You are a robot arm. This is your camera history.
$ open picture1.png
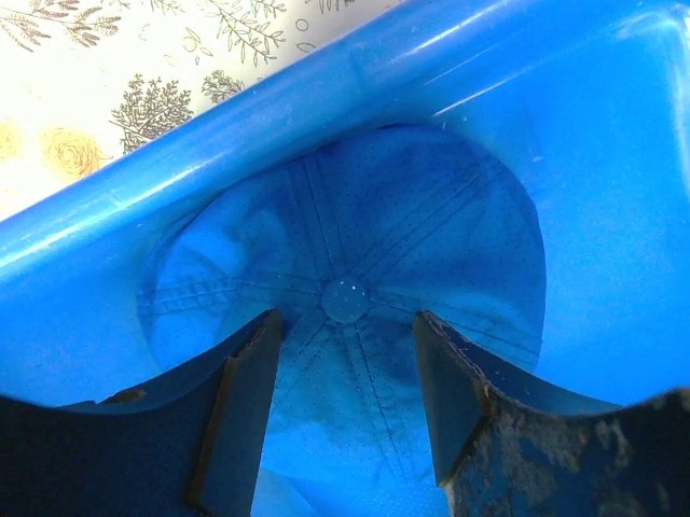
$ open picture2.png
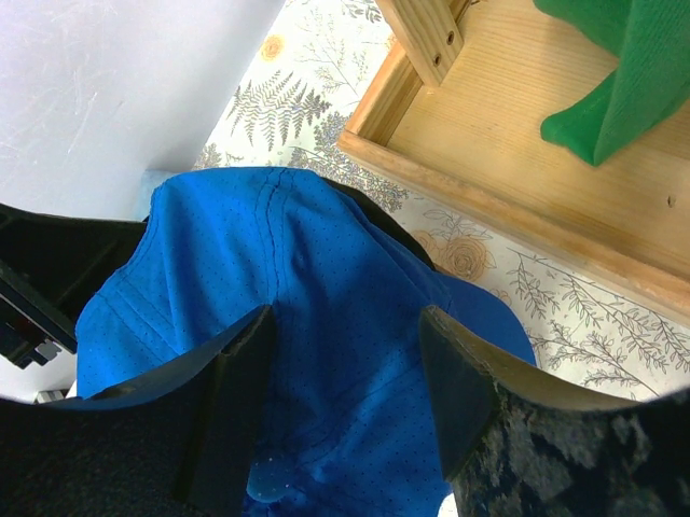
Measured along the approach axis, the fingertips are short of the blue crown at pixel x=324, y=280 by 0.008 m.
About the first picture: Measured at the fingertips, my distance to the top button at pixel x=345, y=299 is 0.017 m.
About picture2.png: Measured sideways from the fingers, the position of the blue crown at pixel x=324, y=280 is 0.008 m left.
